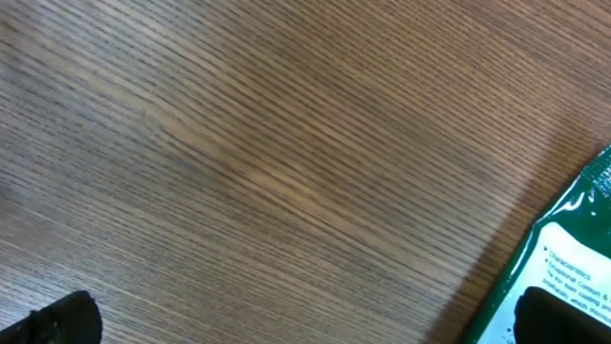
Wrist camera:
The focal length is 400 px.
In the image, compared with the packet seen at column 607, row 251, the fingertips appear lower.
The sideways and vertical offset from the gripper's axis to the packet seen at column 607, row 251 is 12.9 centimeters right and 3.3 centimeters down.
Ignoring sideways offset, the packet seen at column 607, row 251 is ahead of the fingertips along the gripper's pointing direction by 6.6 centimeters.
